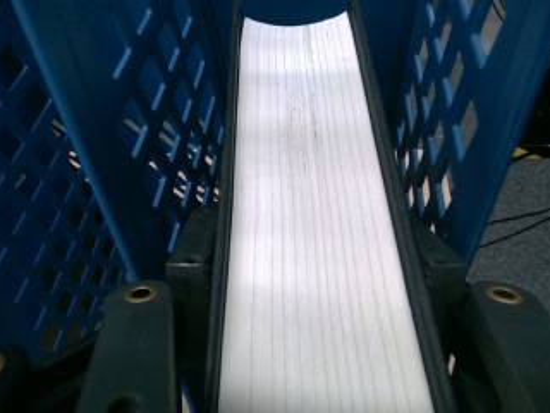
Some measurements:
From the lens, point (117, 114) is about 3.5 inches away.
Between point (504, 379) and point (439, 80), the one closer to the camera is point (504, 379).
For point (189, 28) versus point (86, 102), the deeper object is point (189, 28).
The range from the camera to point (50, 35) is 2.6 inches.
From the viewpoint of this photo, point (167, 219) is 3.8 inches away.
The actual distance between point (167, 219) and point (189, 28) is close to 2.8 inches.
